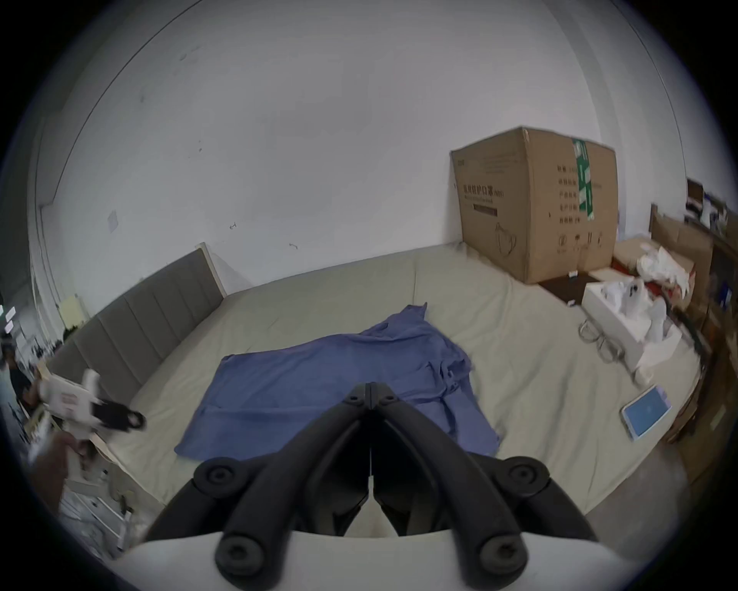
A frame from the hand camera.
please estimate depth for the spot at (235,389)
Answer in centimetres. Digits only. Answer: 46.4
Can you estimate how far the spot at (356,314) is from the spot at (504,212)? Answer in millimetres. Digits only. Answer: 623
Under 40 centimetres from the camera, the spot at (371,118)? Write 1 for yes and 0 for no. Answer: 0
